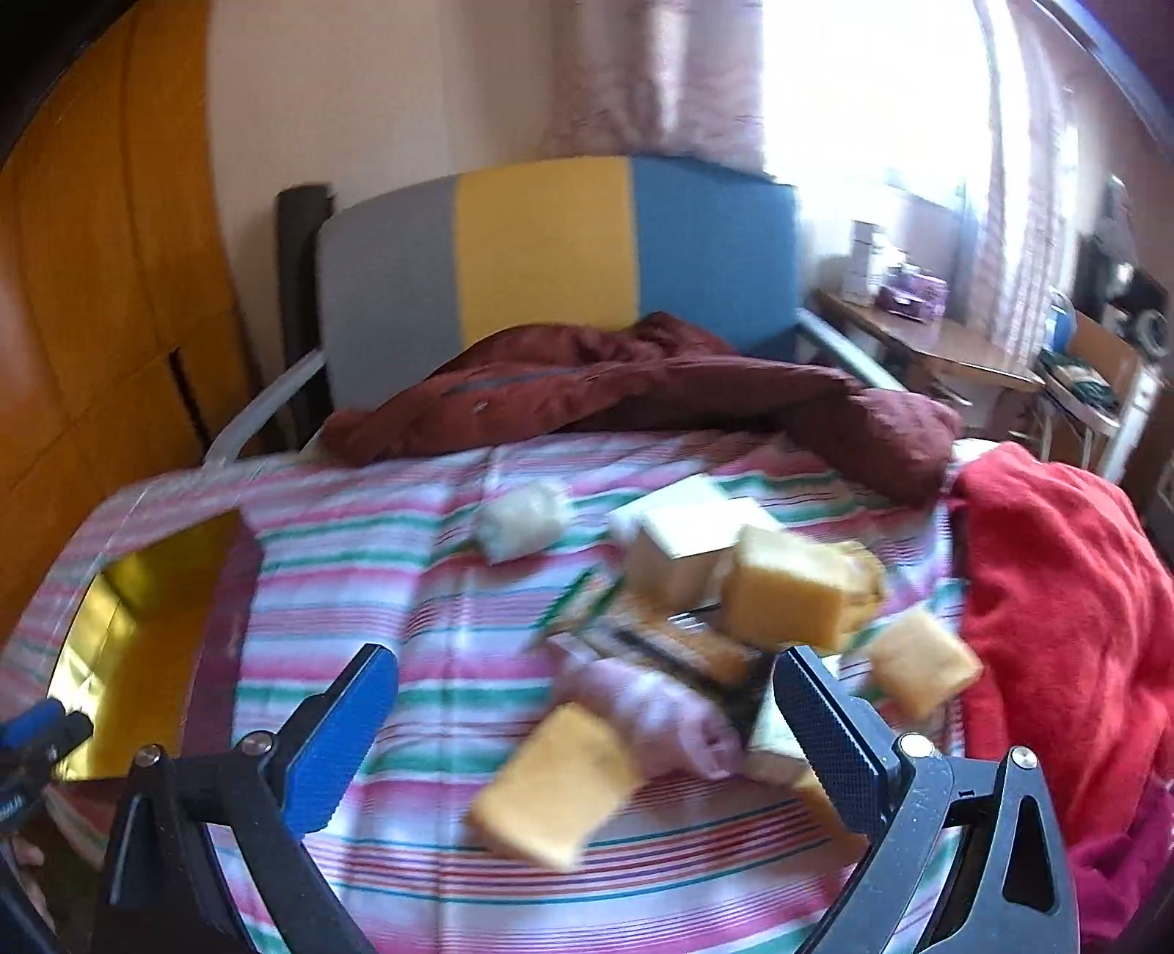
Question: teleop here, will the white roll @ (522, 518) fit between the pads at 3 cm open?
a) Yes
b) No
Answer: b

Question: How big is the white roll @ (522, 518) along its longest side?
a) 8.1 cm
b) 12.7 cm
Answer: a

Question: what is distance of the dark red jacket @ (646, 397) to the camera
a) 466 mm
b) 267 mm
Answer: a

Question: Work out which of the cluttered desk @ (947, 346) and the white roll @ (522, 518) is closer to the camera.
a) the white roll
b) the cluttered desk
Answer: a

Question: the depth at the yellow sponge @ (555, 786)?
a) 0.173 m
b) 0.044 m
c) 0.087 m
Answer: a

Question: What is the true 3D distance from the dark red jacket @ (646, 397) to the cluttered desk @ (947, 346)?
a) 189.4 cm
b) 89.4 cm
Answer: b

